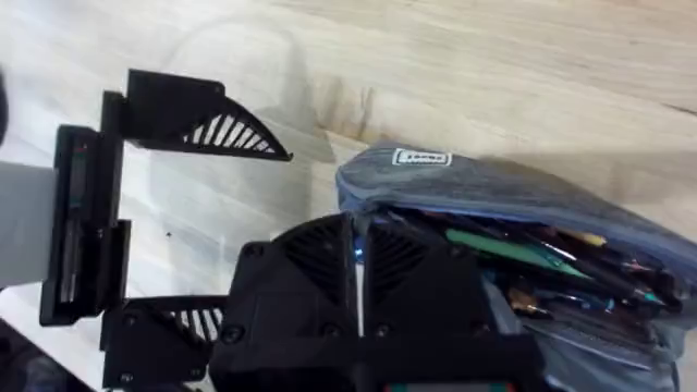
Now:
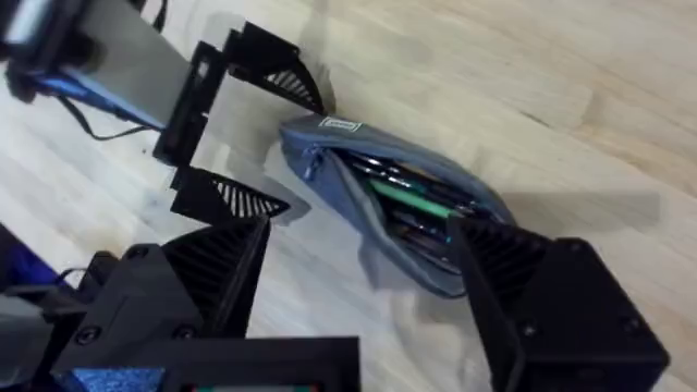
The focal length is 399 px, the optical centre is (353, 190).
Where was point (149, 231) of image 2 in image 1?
hidden
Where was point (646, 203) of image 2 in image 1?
out of view
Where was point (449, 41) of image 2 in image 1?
[539, 29]
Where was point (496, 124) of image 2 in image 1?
[633, 130]
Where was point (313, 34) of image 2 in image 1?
[349, 55]
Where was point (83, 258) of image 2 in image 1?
hidden
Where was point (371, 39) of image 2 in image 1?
[429, 47]
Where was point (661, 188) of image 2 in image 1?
out of view
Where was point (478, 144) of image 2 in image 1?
[612, 161]
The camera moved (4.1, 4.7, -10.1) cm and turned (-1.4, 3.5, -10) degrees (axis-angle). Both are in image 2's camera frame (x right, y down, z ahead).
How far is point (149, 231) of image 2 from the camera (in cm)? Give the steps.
Match in image 1: hidden, so can't triangulate
Depth by eye ≈ 48.4 cm
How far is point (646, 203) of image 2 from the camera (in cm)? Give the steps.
Match in image 1: out of view, so can't triangulate
Depth by eye ≈ 34.1 cm
